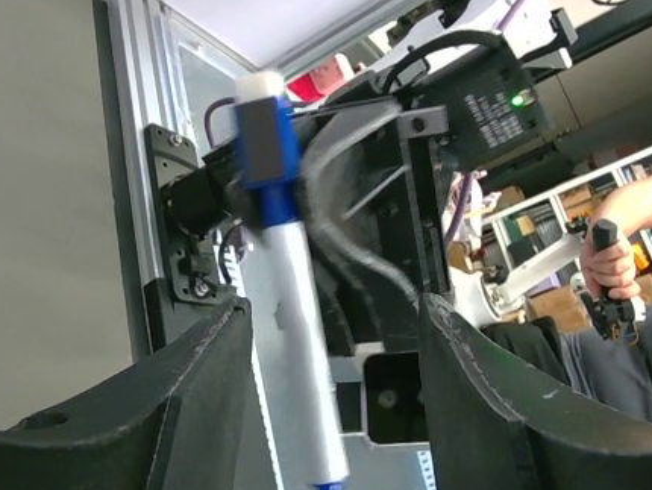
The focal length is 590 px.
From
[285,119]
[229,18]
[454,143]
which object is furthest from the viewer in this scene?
[229,18]

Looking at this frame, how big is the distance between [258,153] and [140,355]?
1.322ft

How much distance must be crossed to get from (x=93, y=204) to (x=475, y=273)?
0.894 m

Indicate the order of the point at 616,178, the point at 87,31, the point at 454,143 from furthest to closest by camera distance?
1. the point at 616,178
2. the point at 87,31
3. the point at 454,143

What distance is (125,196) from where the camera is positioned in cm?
56.8

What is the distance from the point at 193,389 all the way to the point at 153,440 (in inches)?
0.73

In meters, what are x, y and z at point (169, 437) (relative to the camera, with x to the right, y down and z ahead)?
(-0.021, 0.026, 0.081)

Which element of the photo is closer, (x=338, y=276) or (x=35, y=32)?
(x=338, y=276)

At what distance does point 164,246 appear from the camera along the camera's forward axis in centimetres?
57.2

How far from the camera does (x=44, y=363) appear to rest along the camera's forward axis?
426 millimetres

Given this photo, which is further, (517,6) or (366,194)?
(517,6)

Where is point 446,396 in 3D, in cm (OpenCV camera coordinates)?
(2.2, 2.7, 10.7)

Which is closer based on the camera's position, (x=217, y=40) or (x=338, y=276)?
(x=338, y=276)

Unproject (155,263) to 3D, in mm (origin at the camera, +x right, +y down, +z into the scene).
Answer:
(-161, 17, 560)

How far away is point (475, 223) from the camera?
3.546 metres

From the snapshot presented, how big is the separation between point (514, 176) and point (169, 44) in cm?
442.8

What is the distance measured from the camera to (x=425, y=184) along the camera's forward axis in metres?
0.244

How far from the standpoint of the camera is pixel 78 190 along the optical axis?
0.519m

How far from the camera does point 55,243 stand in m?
0.476

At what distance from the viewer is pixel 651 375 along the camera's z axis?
3.645ft

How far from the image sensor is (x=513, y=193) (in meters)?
4.533

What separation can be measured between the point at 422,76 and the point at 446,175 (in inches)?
2.25

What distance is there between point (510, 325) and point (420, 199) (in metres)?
1.042
